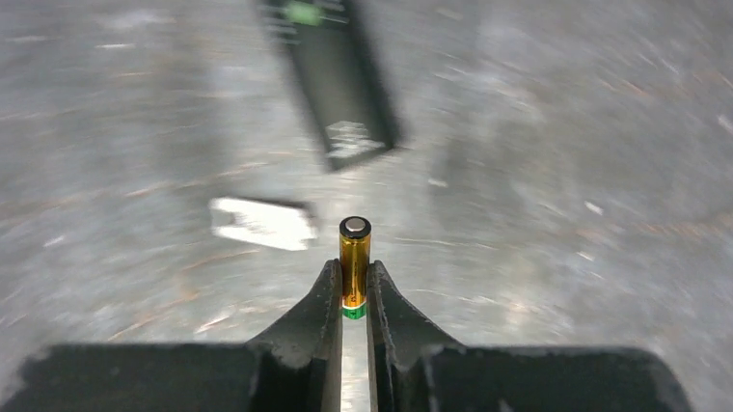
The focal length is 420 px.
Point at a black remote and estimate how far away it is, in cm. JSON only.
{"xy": [310, 16], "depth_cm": 18.1}
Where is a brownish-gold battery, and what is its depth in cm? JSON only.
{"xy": [355, 227], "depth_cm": 13.1}
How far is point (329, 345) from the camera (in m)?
0.077
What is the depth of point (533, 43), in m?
0.176
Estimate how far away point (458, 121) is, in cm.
19.4
